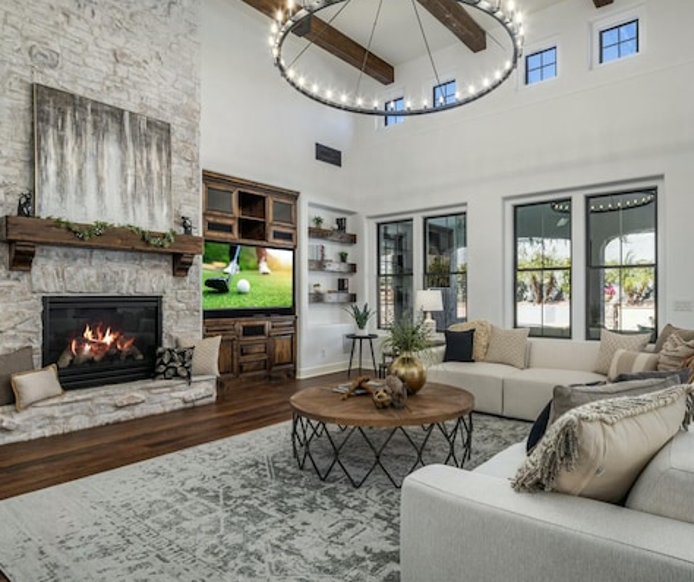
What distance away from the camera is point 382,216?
792cm

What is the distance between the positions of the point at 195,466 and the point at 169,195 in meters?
3.33

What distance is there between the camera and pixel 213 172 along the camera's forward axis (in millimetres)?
6249

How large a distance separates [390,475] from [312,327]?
454cm

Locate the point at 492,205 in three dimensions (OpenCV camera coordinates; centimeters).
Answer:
(203, -118, 635)

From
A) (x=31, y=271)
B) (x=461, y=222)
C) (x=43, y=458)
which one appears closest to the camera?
(x=43, y=458)

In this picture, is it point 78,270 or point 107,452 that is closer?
point 107,452

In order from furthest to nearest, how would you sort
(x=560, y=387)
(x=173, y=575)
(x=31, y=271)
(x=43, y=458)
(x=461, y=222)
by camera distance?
(x=461, y=222) > (x=31, y=271) > (x=43, y=458) > (x=173, y=575) > (x=560, y=387)

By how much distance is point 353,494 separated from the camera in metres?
2.86

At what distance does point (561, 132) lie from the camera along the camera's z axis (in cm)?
568

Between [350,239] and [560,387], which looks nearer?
[560,387]

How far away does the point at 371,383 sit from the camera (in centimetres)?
347

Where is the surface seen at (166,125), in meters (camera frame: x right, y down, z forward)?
(-2.06, -1.91, 5.60)

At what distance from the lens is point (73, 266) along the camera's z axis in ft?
16.3

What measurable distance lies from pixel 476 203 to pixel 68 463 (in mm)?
5432

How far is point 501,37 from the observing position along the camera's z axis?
6.33 metres

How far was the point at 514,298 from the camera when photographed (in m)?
6.32

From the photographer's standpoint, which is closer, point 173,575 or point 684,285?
point 173,575

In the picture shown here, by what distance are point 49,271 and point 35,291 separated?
0.21m

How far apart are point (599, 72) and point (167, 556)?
6292 mm

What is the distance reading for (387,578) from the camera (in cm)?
203

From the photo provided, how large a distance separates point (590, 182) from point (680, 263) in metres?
1.35

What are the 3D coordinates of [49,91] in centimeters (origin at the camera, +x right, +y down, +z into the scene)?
(-282, -191, 473)
